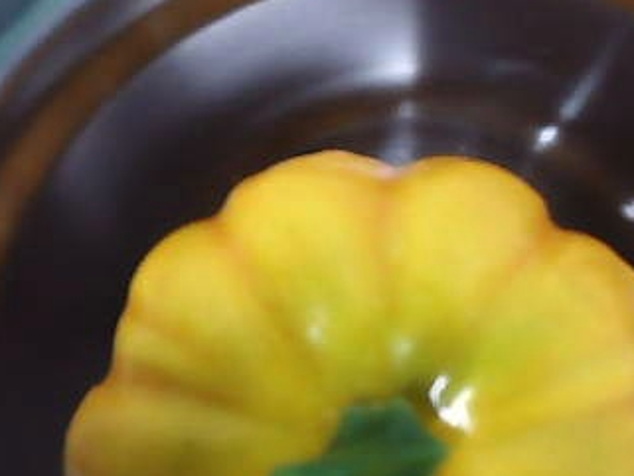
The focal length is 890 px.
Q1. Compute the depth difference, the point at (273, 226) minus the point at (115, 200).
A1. -4.5 cm

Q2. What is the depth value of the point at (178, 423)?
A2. 10.3 cm

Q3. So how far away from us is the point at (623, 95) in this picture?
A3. 14.1 cm

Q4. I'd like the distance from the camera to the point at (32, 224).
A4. 14.7 cm

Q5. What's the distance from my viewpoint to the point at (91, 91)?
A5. 14.0 cm

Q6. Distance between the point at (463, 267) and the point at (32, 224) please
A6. 7.5 cm

